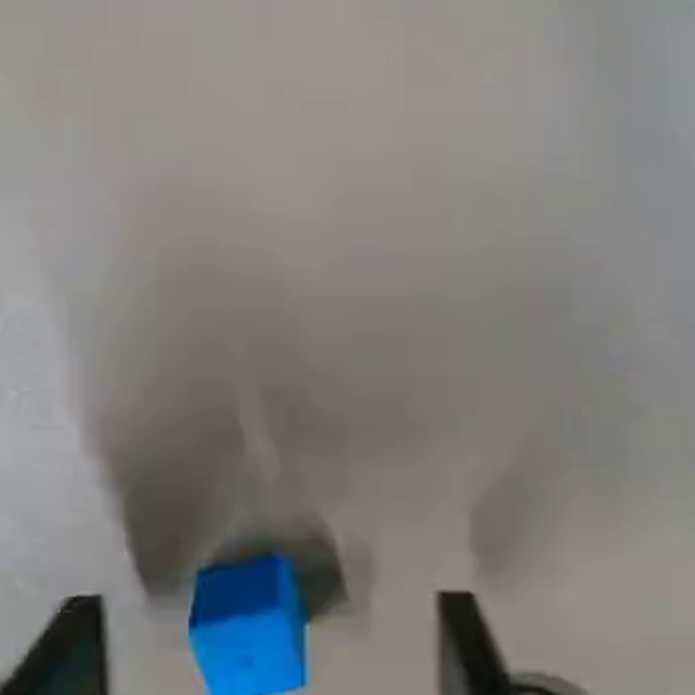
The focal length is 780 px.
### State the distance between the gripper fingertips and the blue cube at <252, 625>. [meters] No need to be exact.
approx. 0.01 m

